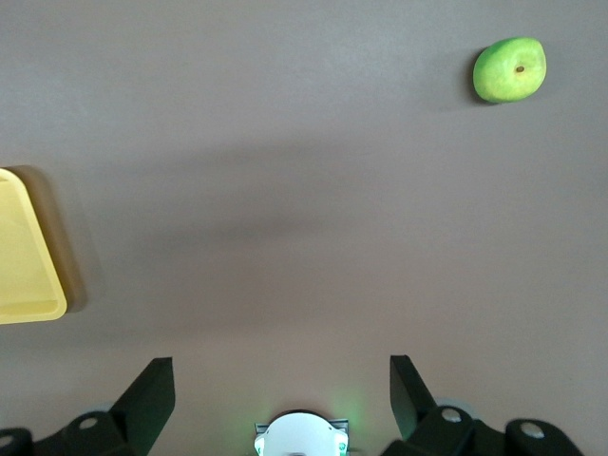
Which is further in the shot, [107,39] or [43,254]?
[43,254]

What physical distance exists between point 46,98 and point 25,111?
0.04 m

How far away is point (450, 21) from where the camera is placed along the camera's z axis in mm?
491

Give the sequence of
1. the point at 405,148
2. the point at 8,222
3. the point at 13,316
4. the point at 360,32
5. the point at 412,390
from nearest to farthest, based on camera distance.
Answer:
1. the point at 412,390
2. the point at 360,32
3. the point at 405,148
4. the point at 8,222
5. the point at 13,316

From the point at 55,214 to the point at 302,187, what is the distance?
40.5 centimetres

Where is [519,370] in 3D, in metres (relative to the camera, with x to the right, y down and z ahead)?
(0.397, 0.262, 0.679)

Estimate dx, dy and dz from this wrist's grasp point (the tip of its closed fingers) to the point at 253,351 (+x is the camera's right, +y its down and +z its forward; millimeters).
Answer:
(-87, 164, 512)

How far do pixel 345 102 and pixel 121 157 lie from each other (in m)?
0.35

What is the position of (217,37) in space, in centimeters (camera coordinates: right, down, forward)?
(-12.3, -26.4, 50.3)

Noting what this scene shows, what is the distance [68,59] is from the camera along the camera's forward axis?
0.52 metres

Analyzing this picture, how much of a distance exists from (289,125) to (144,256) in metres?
0.33

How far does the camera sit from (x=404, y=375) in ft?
0.42

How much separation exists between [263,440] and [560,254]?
633 mm

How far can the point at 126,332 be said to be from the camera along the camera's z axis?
66.7cm

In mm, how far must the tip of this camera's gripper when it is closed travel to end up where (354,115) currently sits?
441

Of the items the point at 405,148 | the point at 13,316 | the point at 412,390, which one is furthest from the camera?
the point at 13,316

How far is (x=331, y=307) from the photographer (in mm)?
641

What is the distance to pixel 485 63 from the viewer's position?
467 millimetres

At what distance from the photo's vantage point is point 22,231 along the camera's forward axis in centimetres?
59.9

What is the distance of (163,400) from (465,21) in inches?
22.08

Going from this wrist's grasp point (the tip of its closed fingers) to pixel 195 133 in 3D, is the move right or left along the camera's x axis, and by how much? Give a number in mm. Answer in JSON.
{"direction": "left", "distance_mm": 154}

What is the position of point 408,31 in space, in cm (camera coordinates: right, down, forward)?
(14.0, -26.9, 49.6)

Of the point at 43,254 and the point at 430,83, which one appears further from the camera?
the point at 43,254

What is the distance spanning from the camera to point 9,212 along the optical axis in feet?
1.93

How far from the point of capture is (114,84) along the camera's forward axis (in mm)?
525

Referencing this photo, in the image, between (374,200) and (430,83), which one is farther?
(374,200)

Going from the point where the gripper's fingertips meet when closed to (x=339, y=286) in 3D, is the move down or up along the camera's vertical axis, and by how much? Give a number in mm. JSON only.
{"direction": "down", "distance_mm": 37}
